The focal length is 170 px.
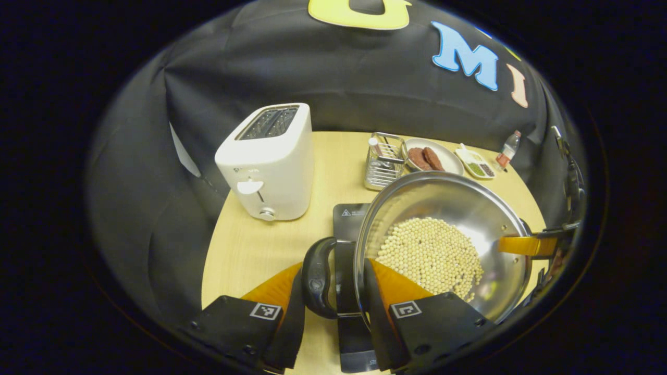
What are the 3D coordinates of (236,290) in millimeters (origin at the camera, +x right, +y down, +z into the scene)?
(-172, 204, 198)

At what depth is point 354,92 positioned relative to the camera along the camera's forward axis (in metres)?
0.39

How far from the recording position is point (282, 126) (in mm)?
242

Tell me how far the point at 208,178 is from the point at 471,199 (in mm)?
868

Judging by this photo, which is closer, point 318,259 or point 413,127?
point 318,259

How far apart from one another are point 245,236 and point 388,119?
21.42 inches

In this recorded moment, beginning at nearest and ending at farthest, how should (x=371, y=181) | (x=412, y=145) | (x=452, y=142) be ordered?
(x=371, y=181) → (x=412, y=145) → (x=452, y=142)

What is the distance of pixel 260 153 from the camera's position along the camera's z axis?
0.615 feet

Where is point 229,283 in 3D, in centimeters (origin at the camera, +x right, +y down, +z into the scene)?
(-19.1, 19.4, 20.5)

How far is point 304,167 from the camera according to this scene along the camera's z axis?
26.4 cm

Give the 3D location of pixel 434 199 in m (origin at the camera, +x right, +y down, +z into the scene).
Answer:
(0.156, 0.018, 0.220)

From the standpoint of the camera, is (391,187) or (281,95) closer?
(391,187)

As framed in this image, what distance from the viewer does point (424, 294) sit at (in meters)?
0.07

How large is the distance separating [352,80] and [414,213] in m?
0.41

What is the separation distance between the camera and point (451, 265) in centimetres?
16.5

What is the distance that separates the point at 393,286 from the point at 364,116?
0.51 m

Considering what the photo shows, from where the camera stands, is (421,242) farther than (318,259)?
Yes

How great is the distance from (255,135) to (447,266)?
36.5cm

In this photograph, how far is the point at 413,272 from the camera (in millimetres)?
163

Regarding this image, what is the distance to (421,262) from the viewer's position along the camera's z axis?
0.17m

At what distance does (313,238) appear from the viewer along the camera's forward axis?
0.933 feet

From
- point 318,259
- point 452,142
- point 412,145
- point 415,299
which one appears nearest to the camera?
point 415,299

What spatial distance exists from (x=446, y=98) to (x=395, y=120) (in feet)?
0.75
